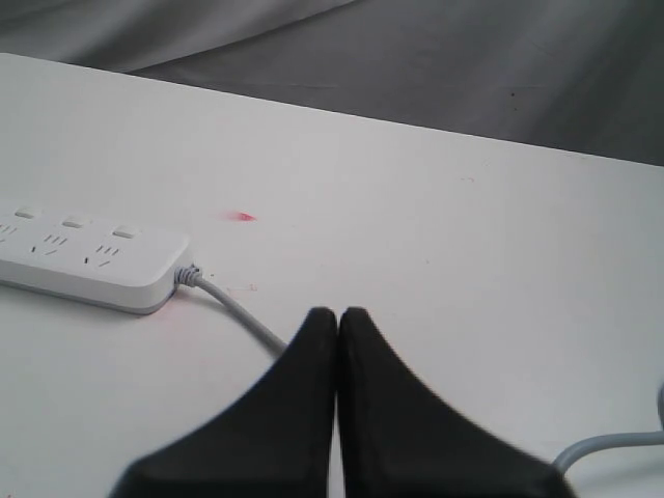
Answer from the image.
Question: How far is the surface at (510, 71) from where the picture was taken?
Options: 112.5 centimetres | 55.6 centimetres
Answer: 112.5 centimetres

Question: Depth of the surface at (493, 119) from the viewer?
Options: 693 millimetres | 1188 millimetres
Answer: 1188 millimetres

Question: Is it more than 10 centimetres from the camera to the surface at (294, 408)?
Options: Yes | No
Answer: No

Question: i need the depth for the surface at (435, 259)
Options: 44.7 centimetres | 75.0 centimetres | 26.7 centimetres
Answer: 44.7 centimetres

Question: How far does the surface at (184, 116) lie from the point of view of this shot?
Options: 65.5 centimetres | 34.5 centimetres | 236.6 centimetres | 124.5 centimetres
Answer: 65.5 centimetres

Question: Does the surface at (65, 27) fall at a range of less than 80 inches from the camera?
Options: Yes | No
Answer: Yes

